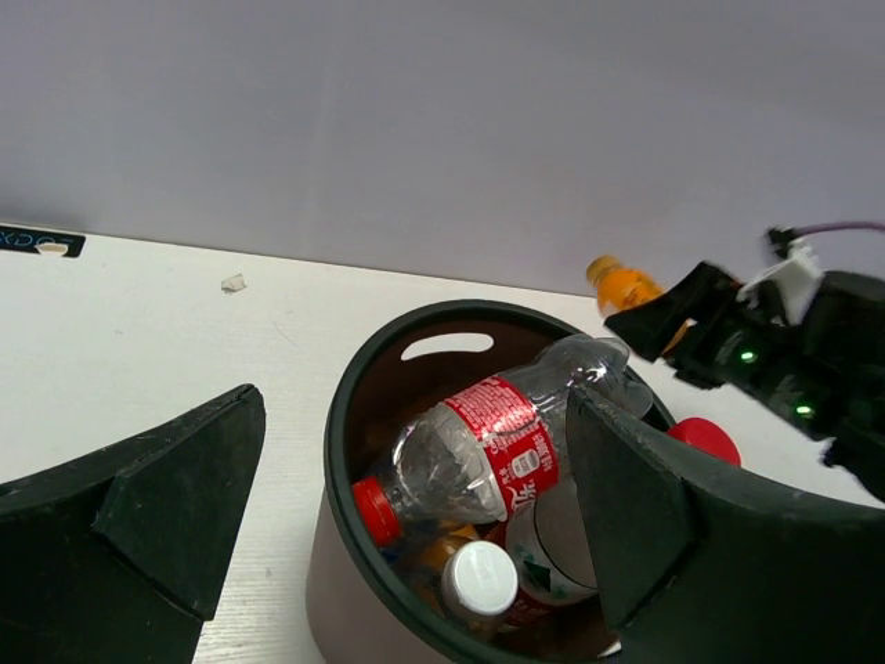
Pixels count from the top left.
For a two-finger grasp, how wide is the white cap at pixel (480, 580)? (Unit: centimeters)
3.3

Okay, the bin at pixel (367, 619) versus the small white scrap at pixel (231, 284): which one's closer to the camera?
bin

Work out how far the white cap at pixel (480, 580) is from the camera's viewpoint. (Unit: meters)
0.232

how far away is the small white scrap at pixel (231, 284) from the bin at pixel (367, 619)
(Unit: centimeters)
43.2

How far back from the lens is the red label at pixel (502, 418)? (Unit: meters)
0.244

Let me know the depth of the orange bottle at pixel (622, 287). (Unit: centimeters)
54.4

